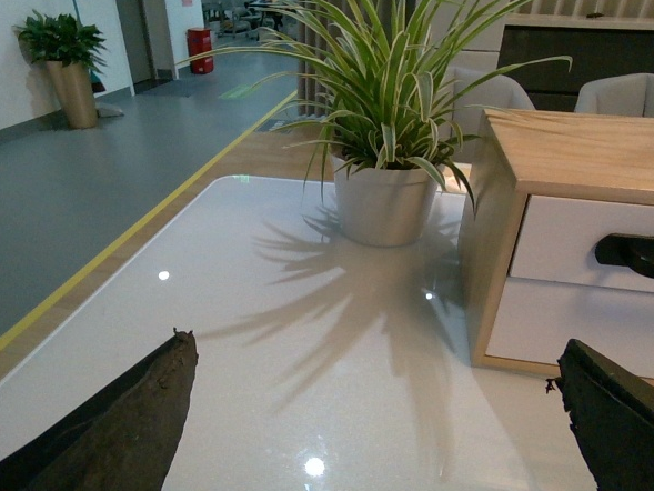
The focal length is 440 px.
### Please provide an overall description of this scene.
A glossy white table stands in an indoor space, with a leafy potted plant and a wooden unit with white drawer fronts on it. Two dark gripper jaws extend into view from the lower corners. Behind the table are light-coloured chairs, a grey floor with a yellow line, and another potted plant by the wall.

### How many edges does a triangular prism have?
Nine edges.

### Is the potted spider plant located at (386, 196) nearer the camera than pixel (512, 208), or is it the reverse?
pixel (512, 208)

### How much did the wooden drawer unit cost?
The photo cannot show that.

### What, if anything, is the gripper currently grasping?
The gripper is not grasping anything; its jaws are open and empty.

